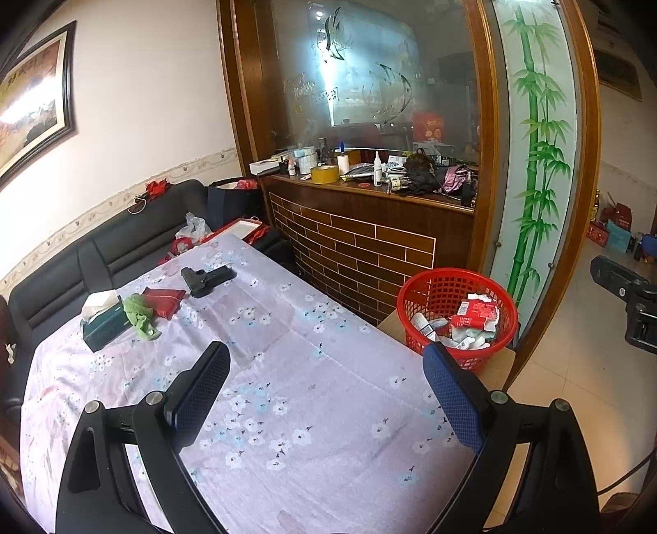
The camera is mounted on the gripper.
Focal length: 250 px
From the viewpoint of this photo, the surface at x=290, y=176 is 106.0 cm away.
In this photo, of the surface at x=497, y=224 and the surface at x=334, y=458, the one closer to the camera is the surface at x=334, y=458.
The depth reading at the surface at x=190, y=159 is 146.8 cm.
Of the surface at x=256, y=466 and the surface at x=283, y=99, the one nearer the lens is the surface at x=256, y=466.
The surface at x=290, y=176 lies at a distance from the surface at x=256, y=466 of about 106.6 cm.
